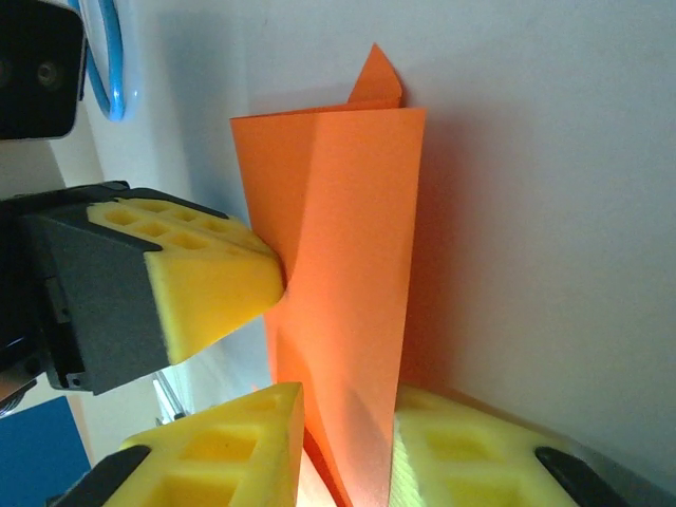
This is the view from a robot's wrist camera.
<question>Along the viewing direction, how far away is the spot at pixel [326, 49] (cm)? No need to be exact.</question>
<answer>Around 10 centimeters.</answer>
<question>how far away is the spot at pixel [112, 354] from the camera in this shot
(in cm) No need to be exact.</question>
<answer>The spot at pixel [112, 354] sits about 13 centimeters away.</answer>
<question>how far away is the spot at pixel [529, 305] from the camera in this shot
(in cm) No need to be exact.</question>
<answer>It's 7 centimeters away.</answer>
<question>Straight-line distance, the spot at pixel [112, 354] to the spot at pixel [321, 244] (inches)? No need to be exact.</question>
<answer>It's about 3 inches.</answer>
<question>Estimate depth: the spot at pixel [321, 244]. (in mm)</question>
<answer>99 millimeters from the camera.</answer>
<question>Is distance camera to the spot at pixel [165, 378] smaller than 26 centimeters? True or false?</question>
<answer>false</answer>
